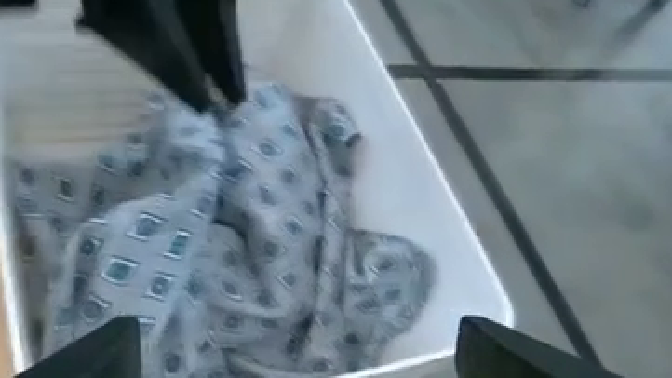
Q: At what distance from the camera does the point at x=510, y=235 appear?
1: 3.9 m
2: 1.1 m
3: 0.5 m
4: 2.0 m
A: 4
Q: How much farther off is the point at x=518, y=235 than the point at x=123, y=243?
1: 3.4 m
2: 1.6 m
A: 2
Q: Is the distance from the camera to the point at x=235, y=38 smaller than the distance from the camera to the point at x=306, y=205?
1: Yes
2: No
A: 1
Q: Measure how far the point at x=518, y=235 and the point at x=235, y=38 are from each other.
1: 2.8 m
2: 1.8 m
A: 2
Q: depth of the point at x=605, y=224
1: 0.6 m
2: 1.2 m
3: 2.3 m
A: 3
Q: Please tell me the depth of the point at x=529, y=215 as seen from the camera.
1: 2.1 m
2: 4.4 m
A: 1
